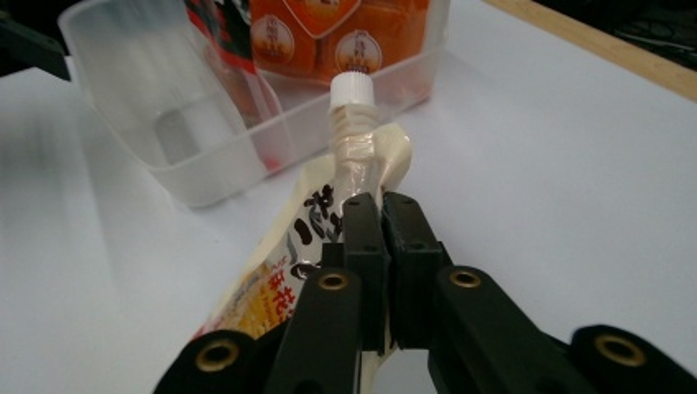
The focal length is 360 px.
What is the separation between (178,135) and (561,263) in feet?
0.941

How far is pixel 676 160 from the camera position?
23.8 centimetres

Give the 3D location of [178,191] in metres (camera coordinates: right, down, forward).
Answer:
(-0.104, -0.003, 0.218)

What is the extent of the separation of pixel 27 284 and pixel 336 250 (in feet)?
0.771

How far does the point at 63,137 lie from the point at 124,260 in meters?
0.154

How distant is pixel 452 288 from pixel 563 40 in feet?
1.183

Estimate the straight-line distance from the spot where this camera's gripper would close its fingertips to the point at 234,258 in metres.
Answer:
0.134

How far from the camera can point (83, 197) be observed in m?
0.256

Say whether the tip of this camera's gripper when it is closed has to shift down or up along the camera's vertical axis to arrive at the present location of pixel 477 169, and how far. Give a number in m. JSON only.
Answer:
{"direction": "up", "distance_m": 0.025}

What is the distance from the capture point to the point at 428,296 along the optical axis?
77mm

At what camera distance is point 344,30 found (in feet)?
0.843

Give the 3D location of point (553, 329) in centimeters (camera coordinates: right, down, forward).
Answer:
(10.3, 6.7, 17.9)

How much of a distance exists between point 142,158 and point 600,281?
0.270 m

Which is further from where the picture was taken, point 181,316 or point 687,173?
point 687,173

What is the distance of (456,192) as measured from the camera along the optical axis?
0.234 m

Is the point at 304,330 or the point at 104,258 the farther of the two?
the point at 104,258

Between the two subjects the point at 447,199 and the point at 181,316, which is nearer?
the point at 181,316

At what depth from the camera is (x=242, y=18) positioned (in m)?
0.176

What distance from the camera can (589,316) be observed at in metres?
0.181

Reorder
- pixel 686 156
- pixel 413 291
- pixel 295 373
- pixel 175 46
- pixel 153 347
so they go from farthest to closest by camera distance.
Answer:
1. pixel 175 46
2. pixel 686 156
3. pixel 153 347
4. pixel 413 291
5. pixel 295 373

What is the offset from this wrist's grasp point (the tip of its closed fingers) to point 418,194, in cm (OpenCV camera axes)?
(3.7, -0.8, 12.3)

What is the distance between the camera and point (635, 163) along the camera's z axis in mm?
239

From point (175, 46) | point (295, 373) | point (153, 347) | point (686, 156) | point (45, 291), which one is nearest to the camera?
point (295, 373)

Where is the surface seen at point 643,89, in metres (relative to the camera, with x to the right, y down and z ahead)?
(0.236, -0.086, 0.283)

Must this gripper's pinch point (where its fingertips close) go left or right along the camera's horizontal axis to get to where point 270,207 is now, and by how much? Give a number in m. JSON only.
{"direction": "left", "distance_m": 0.060}

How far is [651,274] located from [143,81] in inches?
14.35

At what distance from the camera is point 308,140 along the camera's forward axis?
24.3 cm
